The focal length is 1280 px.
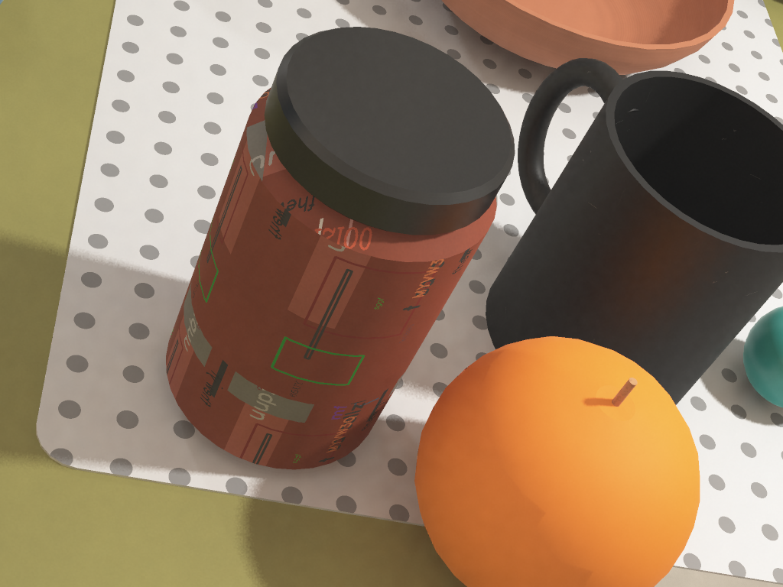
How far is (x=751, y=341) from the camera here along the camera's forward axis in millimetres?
476

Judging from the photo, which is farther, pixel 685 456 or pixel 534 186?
pixel 534 186

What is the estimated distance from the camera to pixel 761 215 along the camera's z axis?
0.445 metres

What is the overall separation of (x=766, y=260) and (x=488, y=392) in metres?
0.100

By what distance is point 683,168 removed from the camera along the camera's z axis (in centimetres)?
45.9

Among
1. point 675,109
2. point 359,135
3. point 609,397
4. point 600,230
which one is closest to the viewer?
point 359,135

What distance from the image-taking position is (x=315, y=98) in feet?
1.032

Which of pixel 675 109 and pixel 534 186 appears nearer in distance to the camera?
pixel 675 109

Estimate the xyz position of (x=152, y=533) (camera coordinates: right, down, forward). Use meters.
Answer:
(-0.068, 0.068, 0.363)

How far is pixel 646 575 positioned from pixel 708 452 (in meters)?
0.120

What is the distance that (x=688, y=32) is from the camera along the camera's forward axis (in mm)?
596

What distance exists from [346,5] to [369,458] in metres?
0.237

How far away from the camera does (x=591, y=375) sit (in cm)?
35.4

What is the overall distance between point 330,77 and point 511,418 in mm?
103

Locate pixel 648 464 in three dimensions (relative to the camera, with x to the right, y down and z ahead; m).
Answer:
(0.069, 0.046, 0.343)

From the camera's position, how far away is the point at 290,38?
1.743ft

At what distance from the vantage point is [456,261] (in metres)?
0.330
